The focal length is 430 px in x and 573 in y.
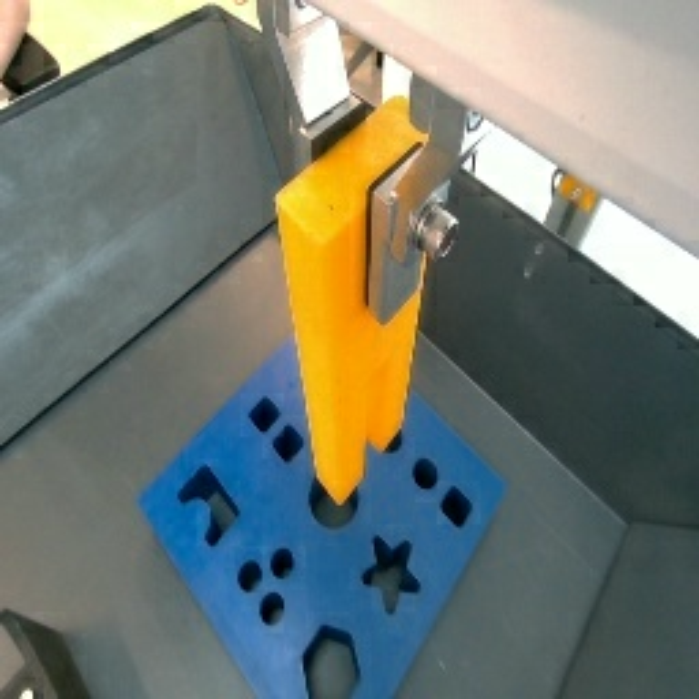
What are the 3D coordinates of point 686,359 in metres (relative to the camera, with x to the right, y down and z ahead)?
(0.272, 0.006, 0.332)

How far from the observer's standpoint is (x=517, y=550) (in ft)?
1.31

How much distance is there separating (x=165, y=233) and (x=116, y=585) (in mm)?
294

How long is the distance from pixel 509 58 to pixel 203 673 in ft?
1.30

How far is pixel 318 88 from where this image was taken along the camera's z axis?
0.13 meters

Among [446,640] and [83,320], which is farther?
[83,320]

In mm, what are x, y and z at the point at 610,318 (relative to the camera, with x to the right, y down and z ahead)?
(231, -20, 362)

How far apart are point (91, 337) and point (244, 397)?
0.20 meters

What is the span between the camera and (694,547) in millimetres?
357

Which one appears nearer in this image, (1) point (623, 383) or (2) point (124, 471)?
(1) point (623, 383)

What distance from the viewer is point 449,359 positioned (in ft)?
1.62

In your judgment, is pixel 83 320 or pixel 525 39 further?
pixel 83 320

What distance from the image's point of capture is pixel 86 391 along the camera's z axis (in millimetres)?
466

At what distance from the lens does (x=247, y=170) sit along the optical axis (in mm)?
561

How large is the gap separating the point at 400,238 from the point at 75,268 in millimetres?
456

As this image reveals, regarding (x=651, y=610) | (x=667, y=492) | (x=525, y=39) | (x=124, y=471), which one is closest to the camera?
(x=525, y=39)

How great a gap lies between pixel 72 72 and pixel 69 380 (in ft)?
0.85

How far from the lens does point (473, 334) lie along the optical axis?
18.20 inches

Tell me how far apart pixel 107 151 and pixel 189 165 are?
90mm

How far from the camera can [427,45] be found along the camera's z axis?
7.5 cm

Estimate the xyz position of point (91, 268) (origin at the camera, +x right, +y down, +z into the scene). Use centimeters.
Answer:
(-27.8, -6.7, 46.9)

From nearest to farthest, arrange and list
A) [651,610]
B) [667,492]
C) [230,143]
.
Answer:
[651,610], [667,492], [230,143]

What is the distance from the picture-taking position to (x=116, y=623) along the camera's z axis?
0.37 metres
